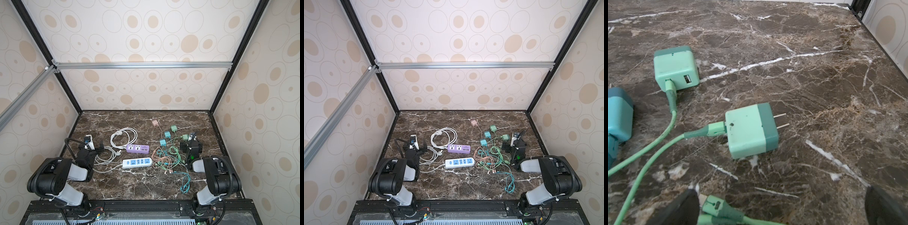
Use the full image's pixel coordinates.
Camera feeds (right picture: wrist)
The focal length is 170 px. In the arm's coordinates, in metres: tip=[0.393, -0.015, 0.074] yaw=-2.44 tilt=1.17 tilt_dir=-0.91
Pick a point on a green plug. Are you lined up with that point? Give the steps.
Green plug: pixel (749, 132)
Where the gripper would land, going straight down: (773, 216)
Gap right in the picture ≈ -0.024 m
Gap up in the picture ≈ 0.057 m
Picture right, in the arm's axes = (cos(yaw), sin(yaw)) = (cos(-2.44), sin(-2.44)) = (-0.764, -0.645)
Picture up, in the arm's axes = (-sin(yaw), cos(yaw)) = (0.645, -0.764)
Move = gap right × picture right + gap up × picture up = -0.024 × (-0.764, -0.645) + 0.057 × (0.645, -0.764) = (0.055, -0.028) m
Goal = tip + move = (0.393, -0.015) + (0.055, -0.028) = (0.448, -0.043) m
Distance to move = √(0.055² + (-0.028)²) = 0.062 m
Lined up (within 0.02 m)? 0.062 ≥ 0.02, so no
